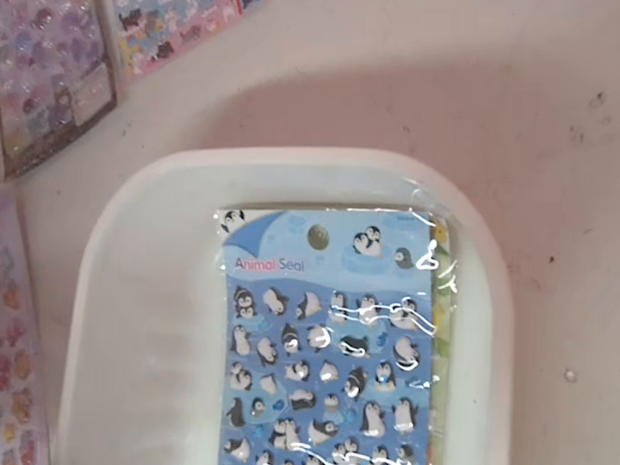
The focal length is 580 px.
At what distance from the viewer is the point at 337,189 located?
0.232 metres

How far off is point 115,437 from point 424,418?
0.428 ft

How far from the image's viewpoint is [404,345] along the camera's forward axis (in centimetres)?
23.3

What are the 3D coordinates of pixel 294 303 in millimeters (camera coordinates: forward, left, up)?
(254, 6, -29)

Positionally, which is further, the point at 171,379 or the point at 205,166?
the point at 171,379

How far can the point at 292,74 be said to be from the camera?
0.283 m

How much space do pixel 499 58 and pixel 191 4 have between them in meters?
0.169

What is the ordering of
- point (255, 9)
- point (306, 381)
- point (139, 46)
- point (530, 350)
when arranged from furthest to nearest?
point (139, 46) → point (255, 9) → point (306, 381) → point (530, 350)

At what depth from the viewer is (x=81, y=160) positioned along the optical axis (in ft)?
1.099

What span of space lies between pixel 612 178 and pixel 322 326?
128 mm

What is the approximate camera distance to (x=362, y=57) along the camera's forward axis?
0.877 ft

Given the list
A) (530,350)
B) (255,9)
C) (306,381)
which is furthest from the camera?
(255,9)

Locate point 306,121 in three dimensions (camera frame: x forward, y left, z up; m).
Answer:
(0.275, 0.001, 0.049)

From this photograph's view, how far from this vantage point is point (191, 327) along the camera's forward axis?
27.8 cm

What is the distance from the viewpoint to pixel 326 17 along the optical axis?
279mm

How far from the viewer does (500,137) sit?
0.234 meters

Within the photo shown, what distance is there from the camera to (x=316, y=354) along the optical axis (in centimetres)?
24.9

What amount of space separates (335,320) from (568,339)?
0.304ft

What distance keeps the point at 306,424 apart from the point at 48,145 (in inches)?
8.56

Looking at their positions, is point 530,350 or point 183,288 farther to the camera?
point 183,288

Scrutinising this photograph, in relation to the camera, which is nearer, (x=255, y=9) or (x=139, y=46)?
(x=255, y=9)

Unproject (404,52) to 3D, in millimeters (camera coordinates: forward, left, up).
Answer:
(259, -43, 76)

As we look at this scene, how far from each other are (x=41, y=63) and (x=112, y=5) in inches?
2.26
